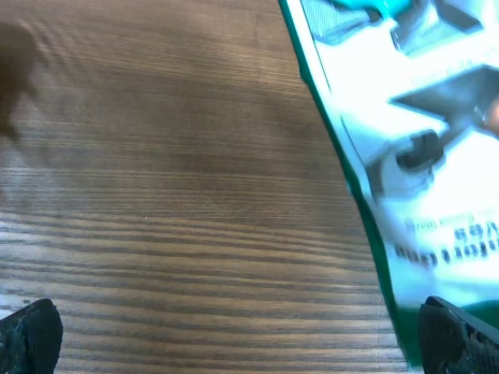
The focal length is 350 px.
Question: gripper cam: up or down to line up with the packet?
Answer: up

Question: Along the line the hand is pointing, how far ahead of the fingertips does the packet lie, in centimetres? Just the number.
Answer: 4.8

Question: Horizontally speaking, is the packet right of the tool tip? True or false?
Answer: true

